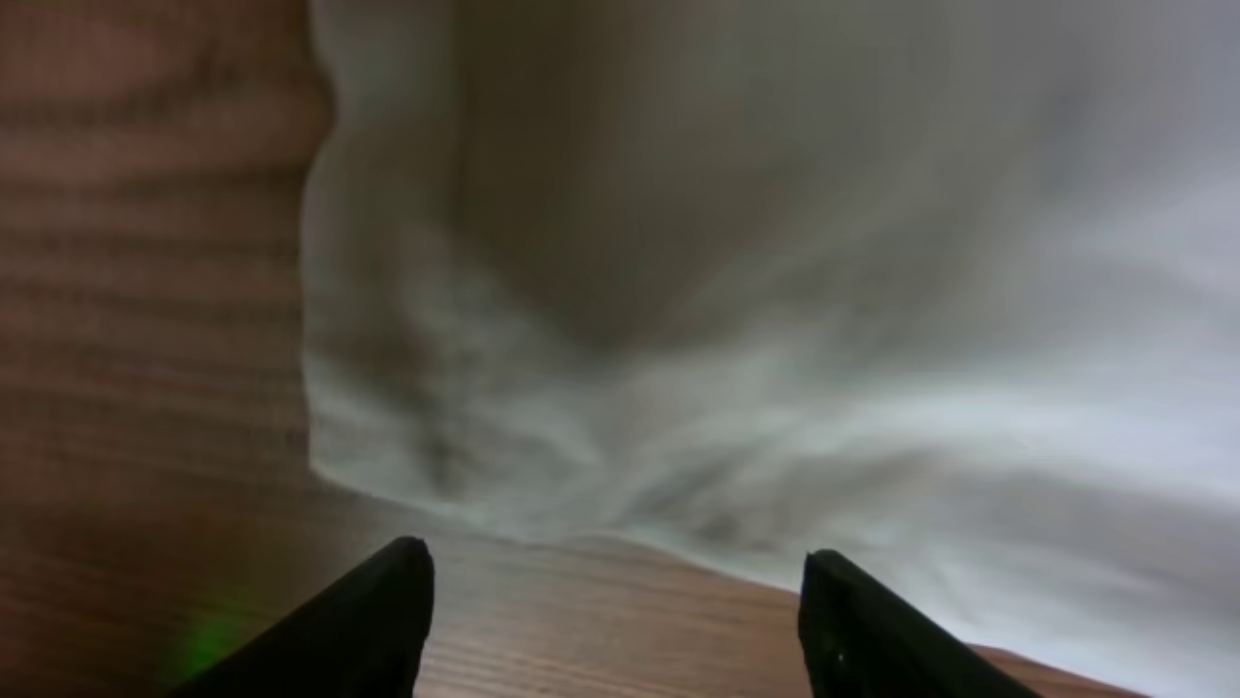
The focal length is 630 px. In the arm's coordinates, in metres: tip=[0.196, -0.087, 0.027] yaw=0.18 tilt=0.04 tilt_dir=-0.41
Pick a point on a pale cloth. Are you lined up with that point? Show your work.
Pale cloth: at (772, 270)
Going straight down, the gripper lands at: (611, 428)
Error right in the picture ≈ 0.030 m
Error up in the picture ≈ 0.034 m
Picture right, in the arm's axes = (cos(yaw), sin(yaw)) = (cos(0.18), sin(0.18)) = (0.984, 0.179)
Picture up, in the arm's axes = (-sin(yaw), cos(yaw)) = (-0.179, 0.984)
Move = error right × picture right + error up × picture up = 0.030 × (0.984, 0.179) + 0.034 × (-0.179, 0.984) = (0.023, 0.039) m
Goal = tip + move = (0.196, -0.087) + (0.023, 0.039) = (0.219, -0.048) m
Length of the move = √(0.023² + 0.039²) = 0.045 m
Lined up (within 0.02 m)? 0.045 ≥ 0.02, so no
